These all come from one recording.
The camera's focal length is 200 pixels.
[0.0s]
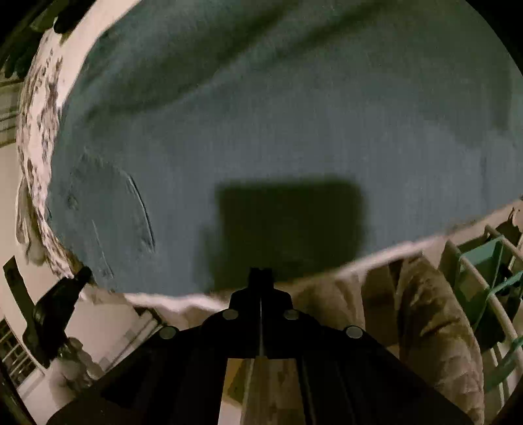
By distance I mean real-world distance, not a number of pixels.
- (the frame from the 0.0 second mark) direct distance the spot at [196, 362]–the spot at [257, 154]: 92 millimetres.
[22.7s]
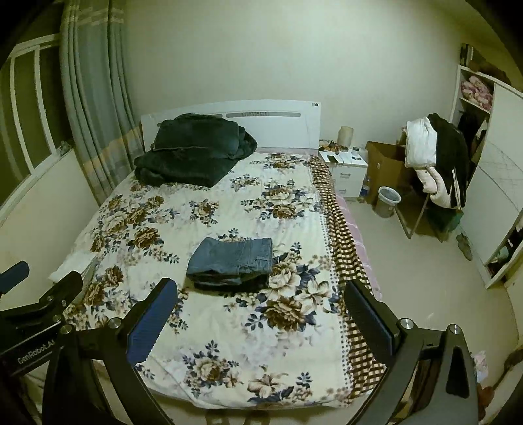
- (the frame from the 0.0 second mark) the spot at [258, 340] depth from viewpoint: 65 millimetres.
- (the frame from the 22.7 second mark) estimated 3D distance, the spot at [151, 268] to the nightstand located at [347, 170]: 1732 millimetres.
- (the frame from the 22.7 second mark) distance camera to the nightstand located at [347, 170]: 1700 millimetres.
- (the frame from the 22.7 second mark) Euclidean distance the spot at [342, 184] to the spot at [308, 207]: 869 millimetres.
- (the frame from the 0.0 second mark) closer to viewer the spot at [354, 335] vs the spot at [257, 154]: The spot at [354, 335].
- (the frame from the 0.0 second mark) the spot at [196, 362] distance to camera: 49 millimetres.
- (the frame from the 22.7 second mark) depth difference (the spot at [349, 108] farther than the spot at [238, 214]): 430 millimetres.
